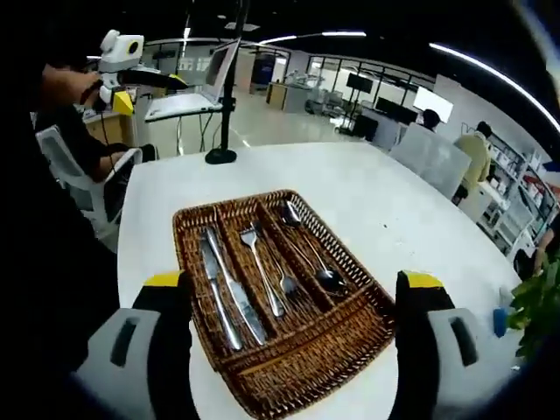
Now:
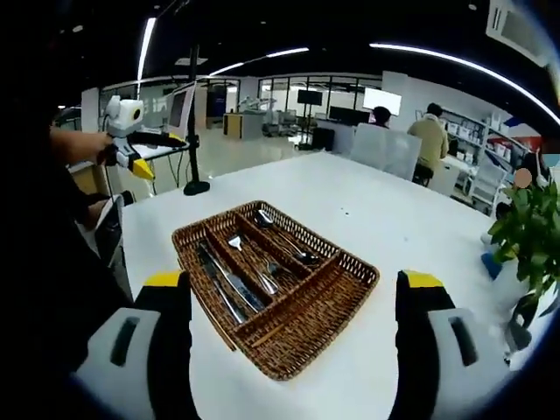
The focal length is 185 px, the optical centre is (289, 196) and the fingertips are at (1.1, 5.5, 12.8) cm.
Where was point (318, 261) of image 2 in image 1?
[345, 290]
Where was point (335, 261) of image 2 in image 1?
[363, 292]
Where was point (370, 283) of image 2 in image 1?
[391, 325]
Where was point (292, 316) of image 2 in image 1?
[295, 349]
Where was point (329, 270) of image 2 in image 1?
[352, 301]
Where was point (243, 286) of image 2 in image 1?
[246, 301]
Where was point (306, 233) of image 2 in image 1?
[338, 247]
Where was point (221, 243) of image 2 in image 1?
[231, 238]
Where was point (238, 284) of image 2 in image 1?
[241, 297]
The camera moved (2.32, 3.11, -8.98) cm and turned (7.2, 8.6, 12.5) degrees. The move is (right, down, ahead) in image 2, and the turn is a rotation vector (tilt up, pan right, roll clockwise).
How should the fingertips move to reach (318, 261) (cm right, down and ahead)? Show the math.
Same point in image 1: (345, 290)
Lens distortion: too large to triangulate
Estimated depth ≈ 35.3 cm
Right of the camera ≈ 6.0 cm
Down from the camera ≈ 13.1 cm
From the fingertips = (right, down, depth) - fingertips = (6.0, 13.1, 35.3) - (1.1, 5.5, 12.8) = (4.9, 7.6, 22.5) cm
Would closing now pinch that exact spot? no
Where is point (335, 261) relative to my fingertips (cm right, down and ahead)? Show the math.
Same point in image 1: (363, 292)
Lens distortion: too large to triangulate
Estimated depth ≈ 32.9 cm
Right of the camera ≈ 8.8 cm
Down from the camera ≈ 12.4 cm
From the fingertips = (right, down, depth) - fingertips = (8.8, 12.4, 32.9) - (1.1, 5.5, 12.8) = (7.7, 6.9, 20.1) cm
Would closing now pinch that exact spot? no
